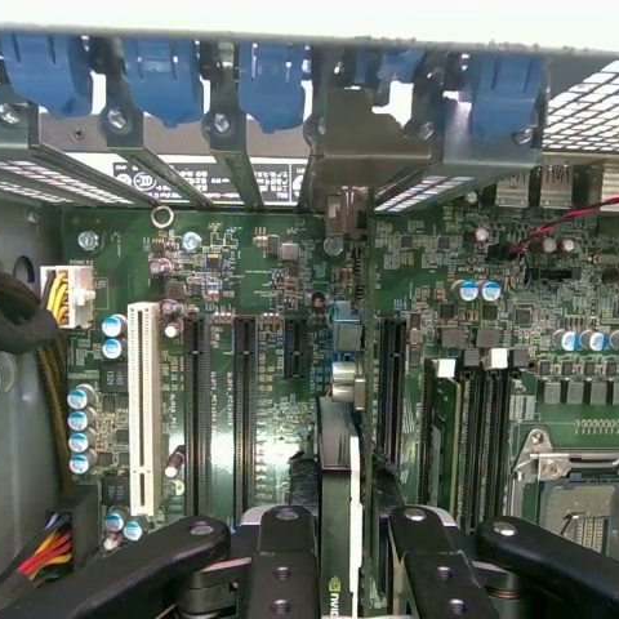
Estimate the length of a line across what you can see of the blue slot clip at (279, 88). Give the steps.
True span ~ 1.1 cm
Opposite edges: (239, 88), (303, 88)
Span in the image = 303 - 239 = 64 px
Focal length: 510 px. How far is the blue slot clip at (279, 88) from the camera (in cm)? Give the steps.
Depth = focal length * true span / span in the image = 510 * 1.1 / 64 = 8.8 cm
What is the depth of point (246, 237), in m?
0.209
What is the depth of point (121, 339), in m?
0.205
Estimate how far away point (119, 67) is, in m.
0.096
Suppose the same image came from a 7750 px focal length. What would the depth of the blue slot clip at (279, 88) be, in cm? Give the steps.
Depth = focal length * true span / span in the image = 7750 * 1.1 / 64 = 133.2 cm
